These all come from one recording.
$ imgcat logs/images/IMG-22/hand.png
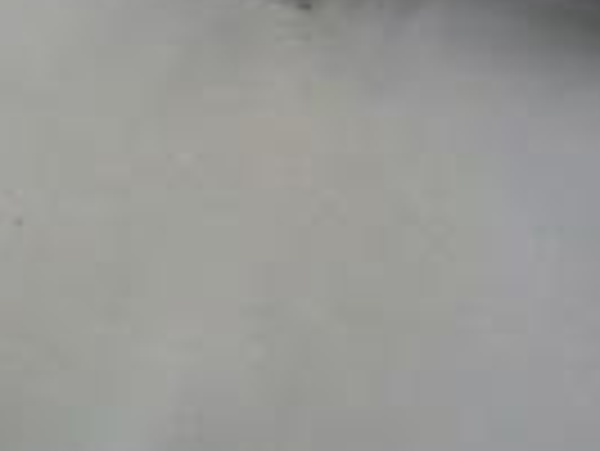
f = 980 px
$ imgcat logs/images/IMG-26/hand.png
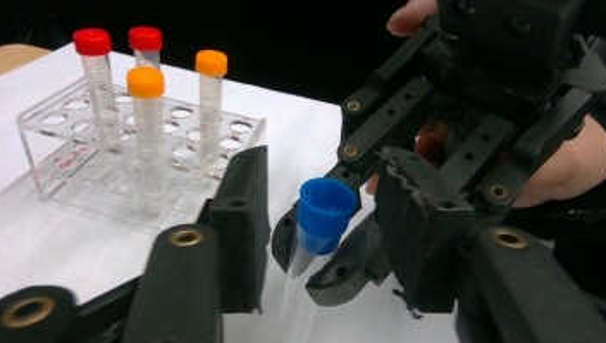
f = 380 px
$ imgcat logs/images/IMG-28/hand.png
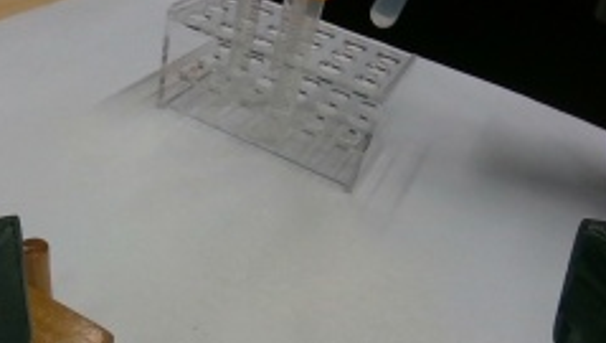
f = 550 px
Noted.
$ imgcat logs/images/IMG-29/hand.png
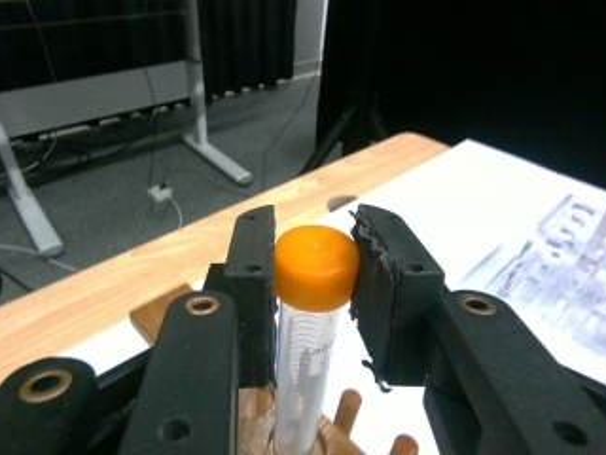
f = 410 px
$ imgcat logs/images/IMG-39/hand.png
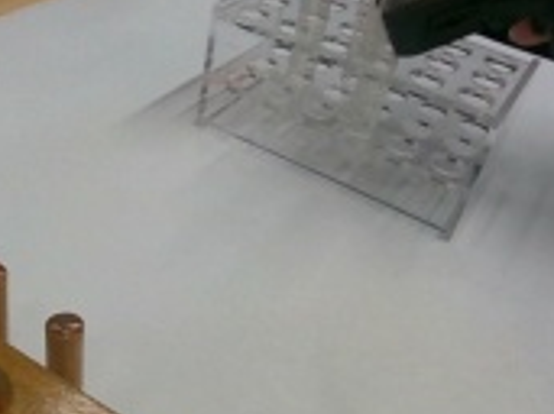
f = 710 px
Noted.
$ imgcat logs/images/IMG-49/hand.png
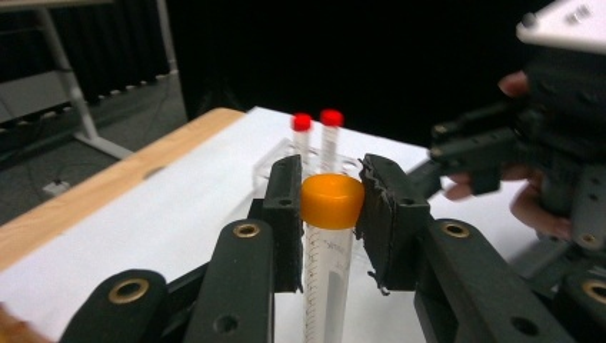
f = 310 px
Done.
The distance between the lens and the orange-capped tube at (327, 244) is 10.2 centimetres.
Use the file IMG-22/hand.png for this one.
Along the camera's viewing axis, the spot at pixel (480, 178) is 32.2 centimetres out.
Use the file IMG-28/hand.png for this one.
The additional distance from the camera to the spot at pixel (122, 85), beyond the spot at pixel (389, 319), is 12.3 centimetres.
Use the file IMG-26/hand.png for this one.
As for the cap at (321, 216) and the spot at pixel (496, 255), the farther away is the cap at (321, 216).
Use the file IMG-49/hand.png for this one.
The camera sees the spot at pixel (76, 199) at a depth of 41.9 centimetres.
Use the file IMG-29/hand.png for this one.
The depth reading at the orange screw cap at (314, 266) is 8.6 centimetres.
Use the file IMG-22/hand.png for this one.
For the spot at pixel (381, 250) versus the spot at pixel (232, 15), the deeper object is the spot at pixel (232, 15).
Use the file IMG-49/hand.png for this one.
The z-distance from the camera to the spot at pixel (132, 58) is 218.3 centimetres.
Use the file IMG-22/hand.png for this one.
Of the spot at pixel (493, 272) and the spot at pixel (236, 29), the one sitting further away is the spot at pixel (236, 29).
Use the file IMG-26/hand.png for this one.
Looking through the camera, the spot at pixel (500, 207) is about 12.3 centimetres away.
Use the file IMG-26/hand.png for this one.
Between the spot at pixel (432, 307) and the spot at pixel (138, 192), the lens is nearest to the spot at pixel (432, 307).
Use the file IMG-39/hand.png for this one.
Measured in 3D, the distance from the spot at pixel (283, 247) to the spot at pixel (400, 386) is 8.7 centimetres.
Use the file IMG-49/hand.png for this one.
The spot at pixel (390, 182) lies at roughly 8.5 centimetres from the camera.
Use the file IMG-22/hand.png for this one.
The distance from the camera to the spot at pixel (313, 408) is 24.2 centimetres.
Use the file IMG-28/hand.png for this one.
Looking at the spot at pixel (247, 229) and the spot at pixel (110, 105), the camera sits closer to the spot at pixel (247, 229).
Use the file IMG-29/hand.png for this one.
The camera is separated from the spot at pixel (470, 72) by 116.2 centimetres.
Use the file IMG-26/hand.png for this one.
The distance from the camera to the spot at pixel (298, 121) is 44.2 centimetres.
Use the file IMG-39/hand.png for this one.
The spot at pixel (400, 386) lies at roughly 28.4 centimetres from the camera.
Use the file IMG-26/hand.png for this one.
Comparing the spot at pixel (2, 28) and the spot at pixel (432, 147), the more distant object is the spot at pixel (2, 28).
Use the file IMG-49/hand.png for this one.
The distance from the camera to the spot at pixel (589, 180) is 15.3 centimetres.
